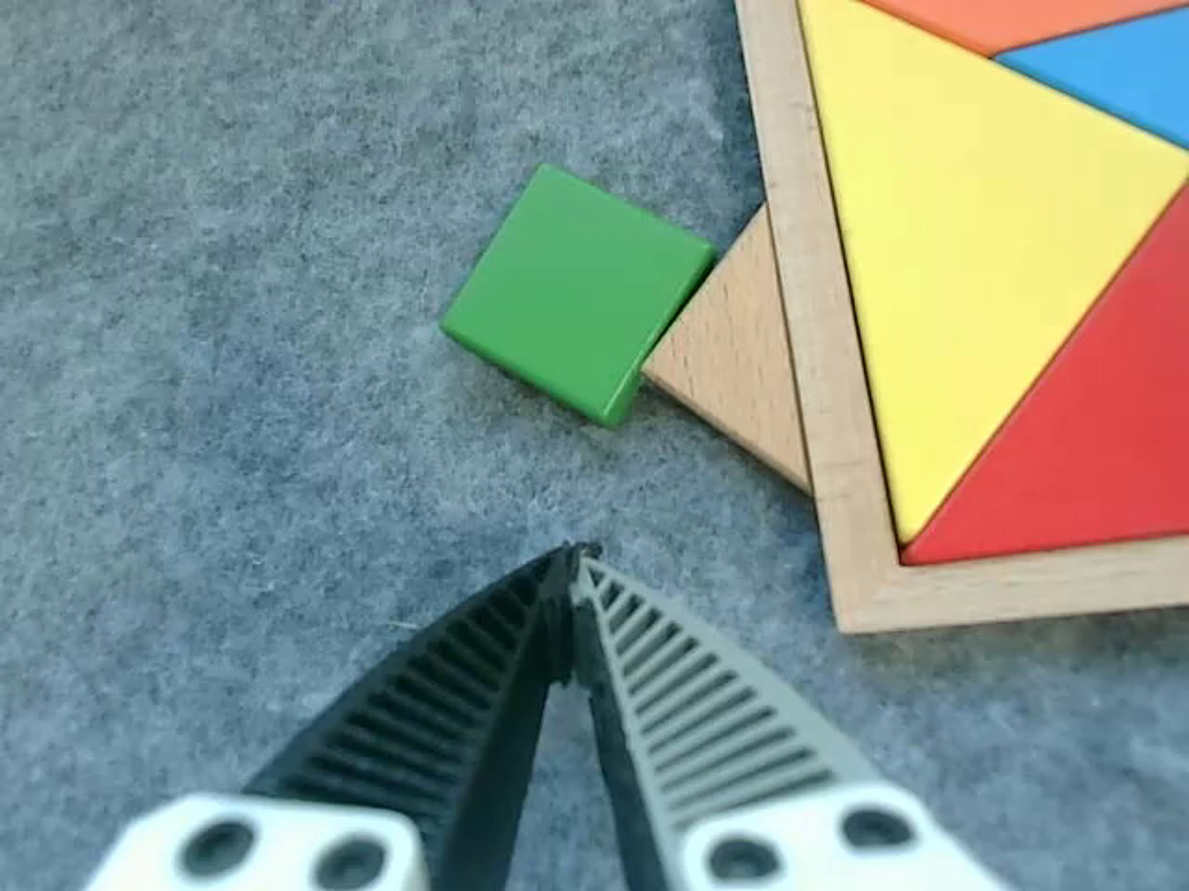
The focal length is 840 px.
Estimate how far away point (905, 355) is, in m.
0.129
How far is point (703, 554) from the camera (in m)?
0.143
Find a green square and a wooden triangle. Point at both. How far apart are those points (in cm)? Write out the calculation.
Green square: pixel (580, 294), depth: about 14.5 cm
Wooden triangle: pixel (742, 364), depth: about 13.7 cm
Gap across the image: about 3.0 cm
Depth gap = 14.5 - 13.7 = 0.8 cm
Straight-line distance = sqrt(gap across the image^2 + depth gap^2) = sqrt(3.0^2 + 0.8^2) = 3.1 cm
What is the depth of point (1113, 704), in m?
0.123
